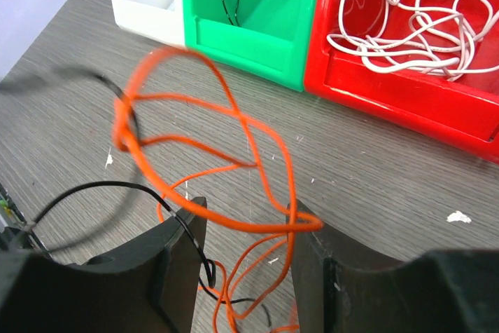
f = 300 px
Q1. In this wrist-cam shot, is the green bin at pixel 261,45 on the left or the right side of the fingers? Format: JSON
A1. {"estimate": "right"}

Q2. The green bin at pixel 261,45 — how far ahead of the fingertips along the approach axis, in meters? Format: JSON
A2. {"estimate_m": 0.116}

Q3. Is the red bin at pixel 483,112 left or right of the robot hand? Format: JSON
A3. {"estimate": "right"}

Q4. What is the projected distance from the fingertips to the red bin at pixel 483,112 along the approach direction, in meters? Format: JSON
A4. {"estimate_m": 0.025}

